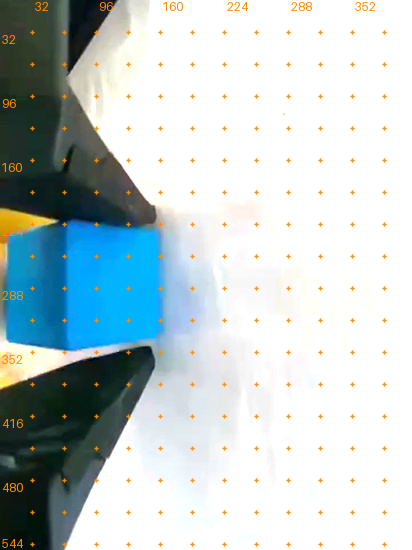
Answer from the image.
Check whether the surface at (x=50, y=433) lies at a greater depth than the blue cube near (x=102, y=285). no
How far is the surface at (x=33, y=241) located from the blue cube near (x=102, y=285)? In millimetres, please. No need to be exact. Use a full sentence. Measured in 3D, the distance from the surface at (x=33, y=241) to the blue cube near (x=102, y=285) is 20 mm.
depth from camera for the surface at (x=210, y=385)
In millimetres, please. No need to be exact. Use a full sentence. Looking through the camera, the surface at (x=210, y=385) is about 92 mm away.
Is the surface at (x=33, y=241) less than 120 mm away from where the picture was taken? yes
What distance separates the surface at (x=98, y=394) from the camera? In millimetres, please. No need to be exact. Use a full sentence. The surface at (x=98, y=394) lies at roughly 79 mm from the camera.
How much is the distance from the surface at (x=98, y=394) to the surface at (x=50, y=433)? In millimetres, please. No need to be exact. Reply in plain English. Straight-line distance, the surface at (x=98, y=394) to the surface at (x=50, y=433): 14 mm.
